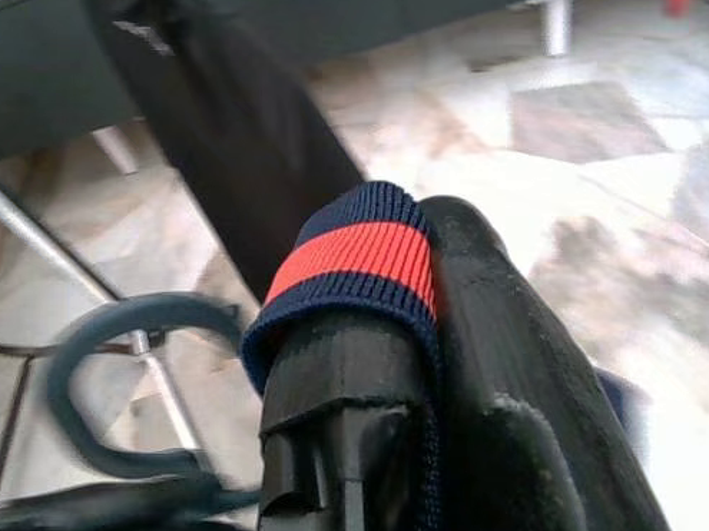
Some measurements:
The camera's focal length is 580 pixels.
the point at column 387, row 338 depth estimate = 62 millimeters
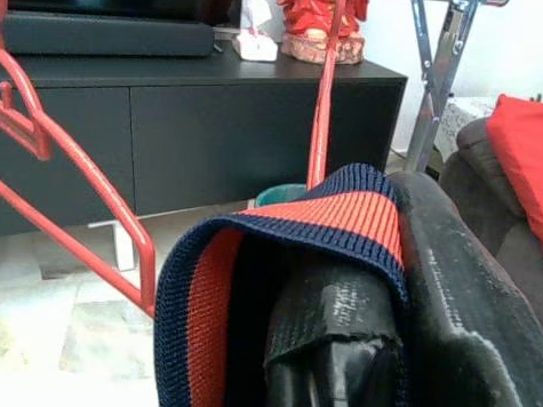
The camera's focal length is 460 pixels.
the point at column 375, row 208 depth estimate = 69 millimeters
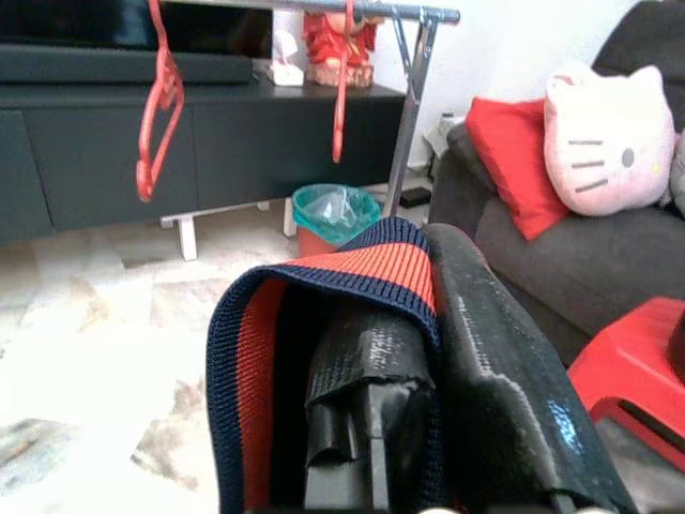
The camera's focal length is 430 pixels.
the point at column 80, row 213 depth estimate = 1117 millimeters
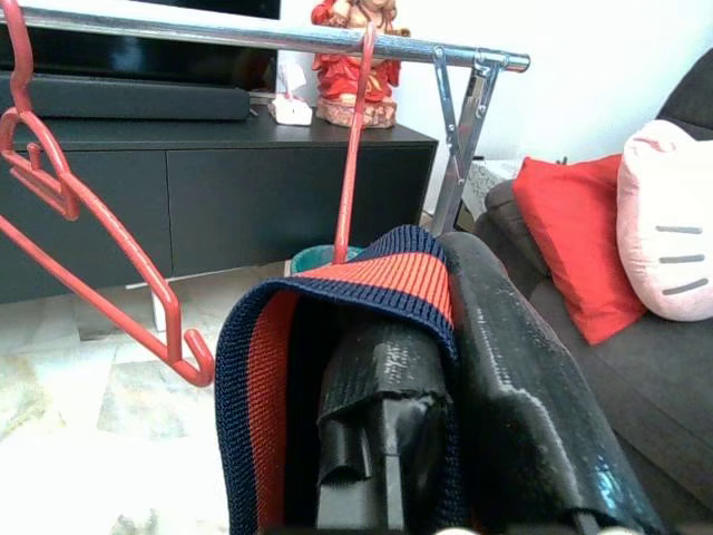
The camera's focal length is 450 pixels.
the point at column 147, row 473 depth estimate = 878 millimeters
